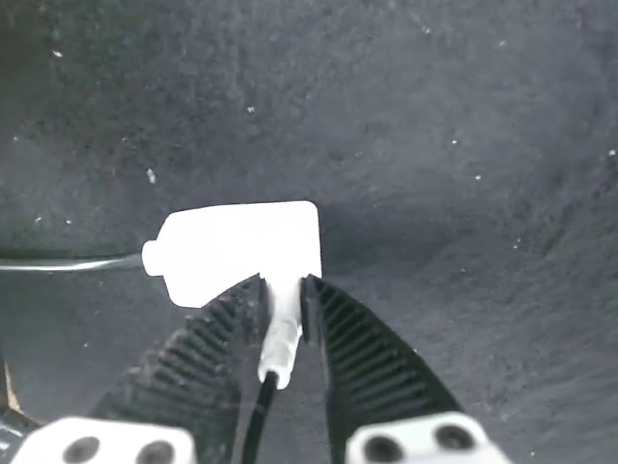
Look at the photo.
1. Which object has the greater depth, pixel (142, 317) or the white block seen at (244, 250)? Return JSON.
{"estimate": "pixel (142, 317)"}
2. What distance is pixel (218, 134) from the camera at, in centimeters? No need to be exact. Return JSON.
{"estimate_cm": 13}
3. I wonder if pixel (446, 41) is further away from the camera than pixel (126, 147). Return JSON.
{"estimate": false}
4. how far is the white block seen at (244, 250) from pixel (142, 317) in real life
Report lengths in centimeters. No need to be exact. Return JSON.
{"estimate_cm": 6}
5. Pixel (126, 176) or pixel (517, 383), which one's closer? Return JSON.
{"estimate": "pixel (126, 176)"}
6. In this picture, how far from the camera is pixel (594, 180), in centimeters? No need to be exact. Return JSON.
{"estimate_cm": 13}
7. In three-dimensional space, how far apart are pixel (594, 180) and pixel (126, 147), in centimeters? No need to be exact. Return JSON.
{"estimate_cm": 14}
